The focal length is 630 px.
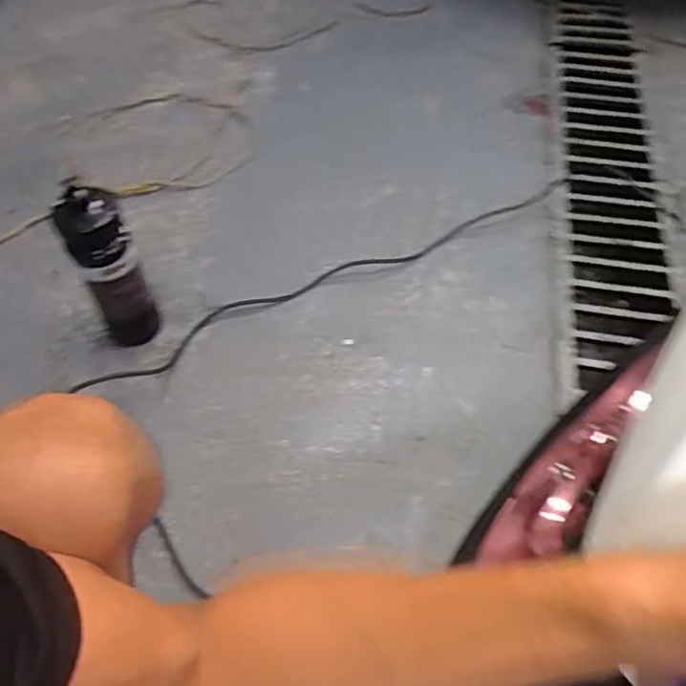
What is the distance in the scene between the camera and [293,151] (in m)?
1.178

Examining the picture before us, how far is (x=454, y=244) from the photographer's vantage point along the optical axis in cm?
105.3

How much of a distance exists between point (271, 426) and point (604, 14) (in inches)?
50.82

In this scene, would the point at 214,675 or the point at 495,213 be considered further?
the point at 495,213

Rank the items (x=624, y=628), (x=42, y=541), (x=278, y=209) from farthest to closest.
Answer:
1. (x=278, y=209)
2. (x=42, y=541)
3. (x=624, y=628)

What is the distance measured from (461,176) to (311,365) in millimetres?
478

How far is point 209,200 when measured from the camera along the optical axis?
1.080 meters

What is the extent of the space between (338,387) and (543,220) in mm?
476

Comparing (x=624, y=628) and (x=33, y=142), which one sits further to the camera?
(x=33, y=142)

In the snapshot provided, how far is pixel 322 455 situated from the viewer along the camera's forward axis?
0.835 meters

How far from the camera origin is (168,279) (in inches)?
39.09

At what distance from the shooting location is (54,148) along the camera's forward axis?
1.097m

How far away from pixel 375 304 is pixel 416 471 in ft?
0.908

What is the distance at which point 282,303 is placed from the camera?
0.972 m

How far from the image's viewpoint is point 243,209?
1067mm

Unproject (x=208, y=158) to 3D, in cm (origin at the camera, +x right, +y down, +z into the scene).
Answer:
(-25.2, -34.7, 119.0)

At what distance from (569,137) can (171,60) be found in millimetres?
762

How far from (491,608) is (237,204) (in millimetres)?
902

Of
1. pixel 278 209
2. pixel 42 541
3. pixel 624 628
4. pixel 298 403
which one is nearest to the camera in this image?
pixel 624 628

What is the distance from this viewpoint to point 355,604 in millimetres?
313

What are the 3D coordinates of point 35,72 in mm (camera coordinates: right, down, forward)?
(-595, -524, 1228)

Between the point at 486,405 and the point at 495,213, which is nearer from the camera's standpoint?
the point at 486,405

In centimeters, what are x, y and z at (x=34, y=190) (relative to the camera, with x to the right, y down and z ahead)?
(-50.7, -25.1, 104.4)
